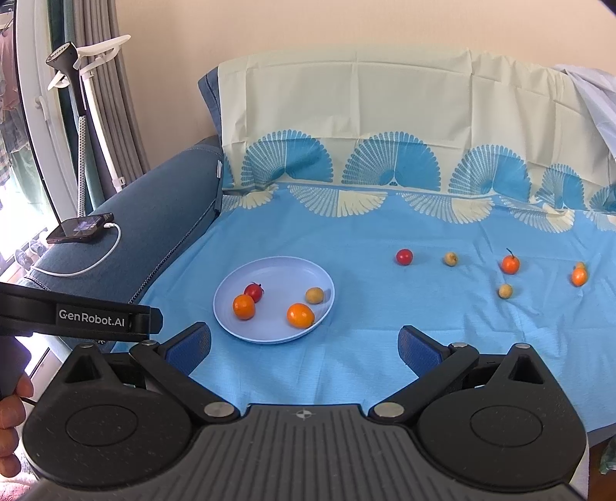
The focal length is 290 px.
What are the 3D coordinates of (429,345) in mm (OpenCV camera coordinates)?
(47, 33, 99)

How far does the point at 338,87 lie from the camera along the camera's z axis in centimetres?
65.1

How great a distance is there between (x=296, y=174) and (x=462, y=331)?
0.582m

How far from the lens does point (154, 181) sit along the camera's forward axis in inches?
23.25

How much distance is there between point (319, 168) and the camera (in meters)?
0.754

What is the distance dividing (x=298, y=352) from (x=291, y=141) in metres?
0.558

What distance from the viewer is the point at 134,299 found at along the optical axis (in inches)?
17.69

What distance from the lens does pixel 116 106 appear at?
0.818 m

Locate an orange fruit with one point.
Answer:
[578,276]

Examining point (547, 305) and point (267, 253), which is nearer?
point (547, 305)

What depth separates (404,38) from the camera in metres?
0.596

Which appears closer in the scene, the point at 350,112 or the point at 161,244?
the point at 161,244

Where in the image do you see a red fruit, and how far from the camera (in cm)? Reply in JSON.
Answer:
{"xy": [404, 257], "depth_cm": 50.8}

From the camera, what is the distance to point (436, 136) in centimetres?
66.1

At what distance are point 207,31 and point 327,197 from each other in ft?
2.360

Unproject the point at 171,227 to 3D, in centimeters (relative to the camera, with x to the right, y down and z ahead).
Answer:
(-28.7, -6.7, 56.8)

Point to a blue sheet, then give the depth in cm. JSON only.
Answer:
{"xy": [346, 365], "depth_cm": 36.1}

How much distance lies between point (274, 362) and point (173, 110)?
1000mm

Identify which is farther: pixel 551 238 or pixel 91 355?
pixel 551 238

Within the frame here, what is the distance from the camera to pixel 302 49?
0.623 meters
